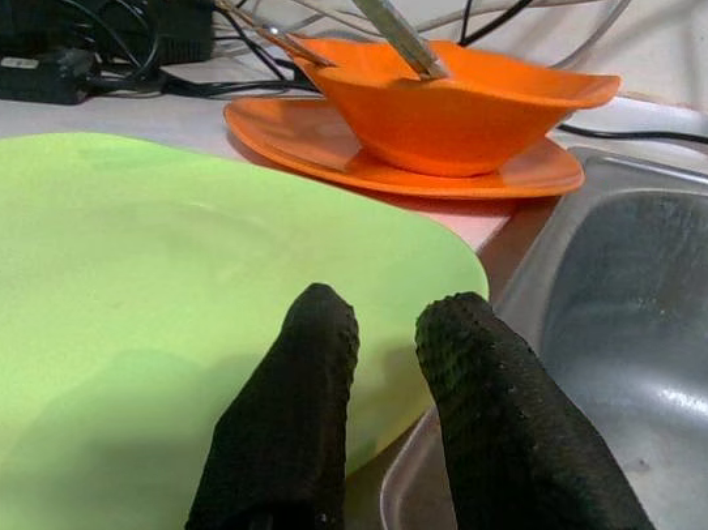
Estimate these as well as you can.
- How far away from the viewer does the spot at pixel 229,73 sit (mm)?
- Somewhere near 533 mm.
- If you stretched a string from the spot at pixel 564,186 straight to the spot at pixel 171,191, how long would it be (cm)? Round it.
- Around 20 cm.
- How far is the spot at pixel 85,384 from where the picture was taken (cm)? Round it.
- Maybe 12 cm.
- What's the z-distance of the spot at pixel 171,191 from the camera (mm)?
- 241 mm from the camera.
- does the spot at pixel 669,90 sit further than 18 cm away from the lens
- Yes
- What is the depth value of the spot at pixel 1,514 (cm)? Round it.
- Roughly 9 cm from the viewpoint.
